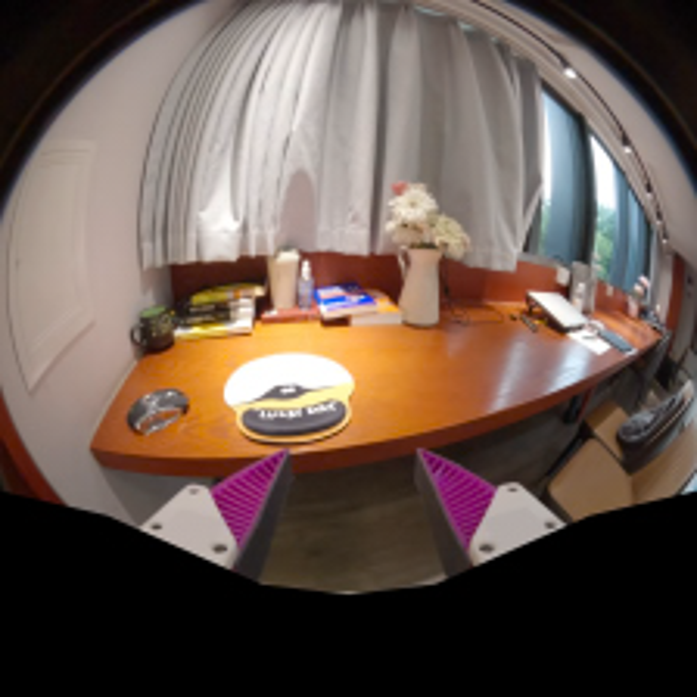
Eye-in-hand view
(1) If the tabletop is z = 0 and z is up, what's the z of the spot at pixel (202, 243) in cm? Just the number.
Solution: 24.0
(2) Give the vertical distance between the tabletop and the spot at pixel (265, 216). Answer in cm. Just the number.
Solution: 29.0
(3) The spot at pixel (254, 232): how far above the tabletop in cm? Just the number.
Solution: 25.0
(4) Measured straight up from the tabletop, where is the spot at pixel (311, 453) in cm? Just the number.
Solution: 0.0
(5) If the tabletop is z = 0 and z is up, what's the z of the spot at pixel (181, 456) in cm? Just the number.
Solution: 0.0
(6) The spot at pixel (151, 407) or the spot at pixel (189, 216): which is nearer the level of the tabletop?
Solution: spot at pixel (151, 407)
